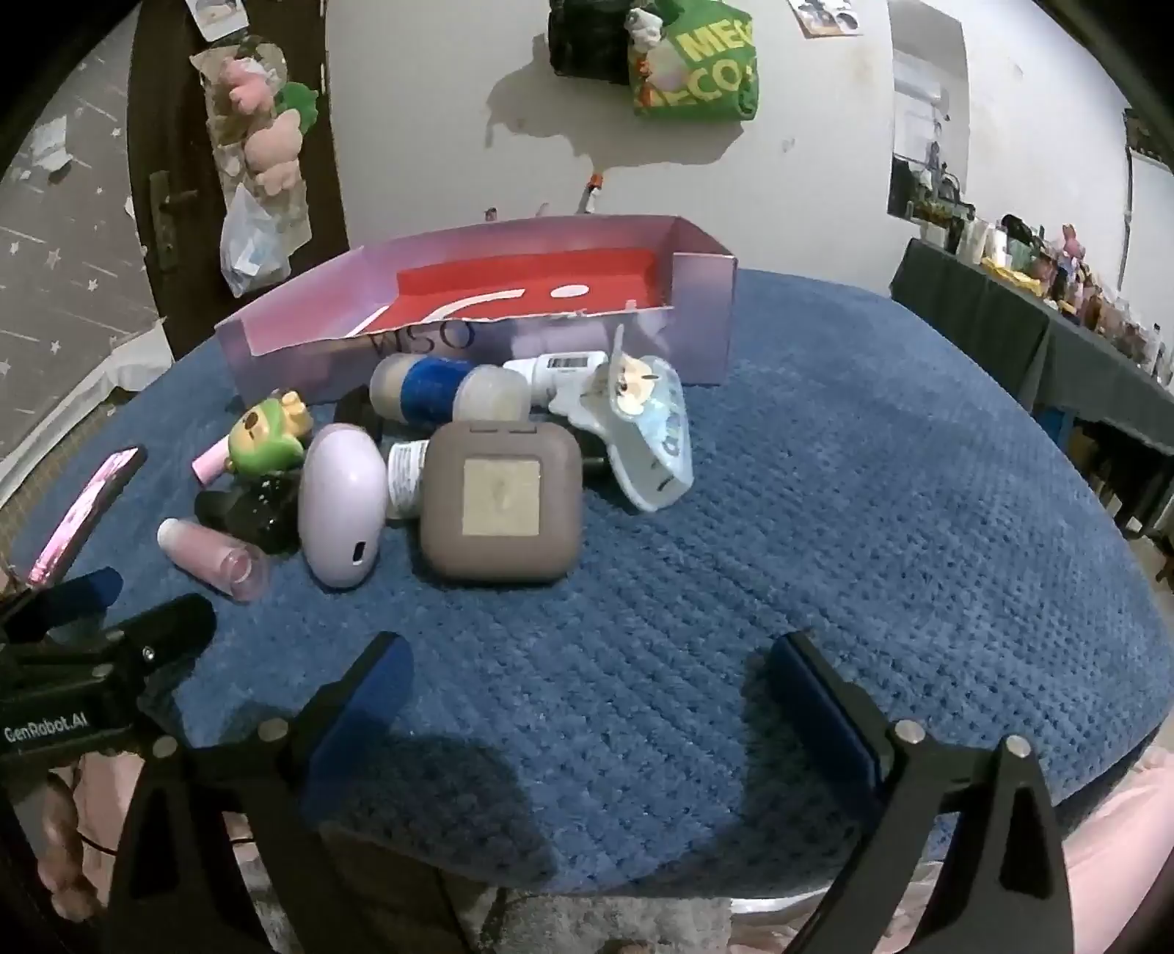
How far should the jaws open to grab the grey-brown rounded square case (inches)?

About 1.9 inches.

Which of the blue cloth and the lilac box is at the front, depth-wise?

It looks like the blue cloth is nearer.

